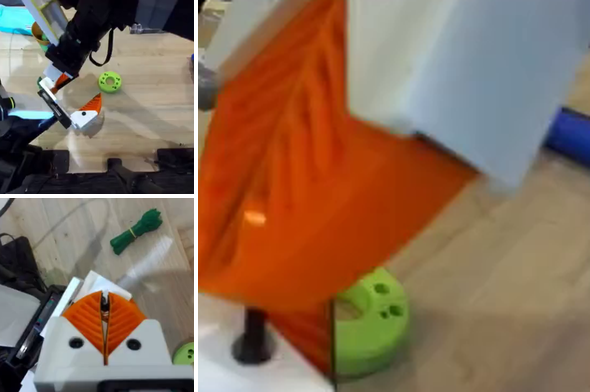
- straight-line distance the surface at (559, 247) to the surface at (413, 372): 0.19 m
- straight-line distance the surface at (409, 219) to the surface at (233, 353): 0.05 m
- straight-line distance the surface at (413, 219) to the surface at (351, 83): 0.03 m
